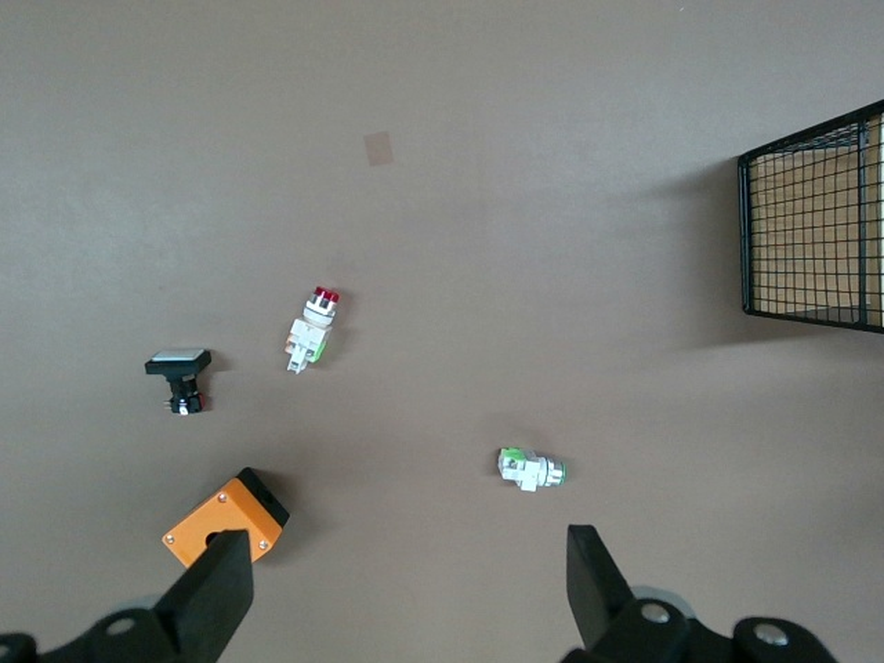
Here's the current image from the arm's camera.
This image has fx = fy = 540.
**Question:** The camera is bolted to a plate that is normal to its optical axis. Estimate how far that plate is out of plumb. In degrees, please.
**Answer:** 82

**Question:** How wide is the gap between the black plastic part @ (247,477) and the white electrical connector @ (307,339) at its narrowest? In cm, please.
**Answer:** 11.9

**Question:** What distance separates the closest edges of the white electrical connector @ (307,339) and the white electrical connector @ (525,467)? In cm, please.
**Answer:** 19.9

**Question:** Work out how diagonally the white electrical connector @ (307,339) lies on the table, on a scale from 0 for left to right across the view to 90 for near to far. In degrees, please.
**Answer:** 71

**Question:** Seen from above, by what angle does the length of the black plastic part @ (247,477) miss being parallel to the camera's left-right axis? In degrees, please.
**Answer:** 50

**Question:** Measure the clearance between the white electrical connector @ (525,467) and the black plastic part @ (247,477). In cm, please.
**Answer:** 21.8

